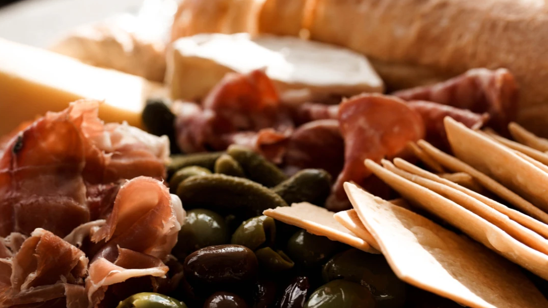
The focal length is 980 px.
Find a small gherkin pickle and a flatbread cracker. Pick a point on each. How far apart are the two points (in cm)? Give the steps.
Small gherkin pickle: pixel (227, 194), depth ≈ 33.6 cm
Flatbread cracker: pixel (318, 224), depth ≈ 30.7 cm
Difference across the image ≈ 2.9 cm
Depth difference = 33.6 − 30.7 = 2.9 cm
Total distance = √(difference across the image² + depth difference²) = √(2.9² + 2.9²) = 4.1 cm
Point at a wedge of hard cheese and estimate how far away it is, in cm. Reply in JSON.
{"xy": [18, 90], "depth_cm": 42.1}
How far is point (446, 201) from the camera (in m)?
0.30
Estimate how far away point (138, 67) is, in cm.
48.7
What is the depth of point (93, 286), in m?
0.30
